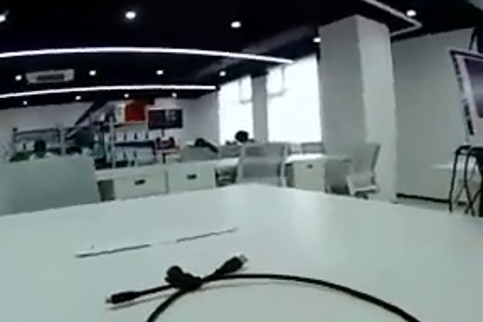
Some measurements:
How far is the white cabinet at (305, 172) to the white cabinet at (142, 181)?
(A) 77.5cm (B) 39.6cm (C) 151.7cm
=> C
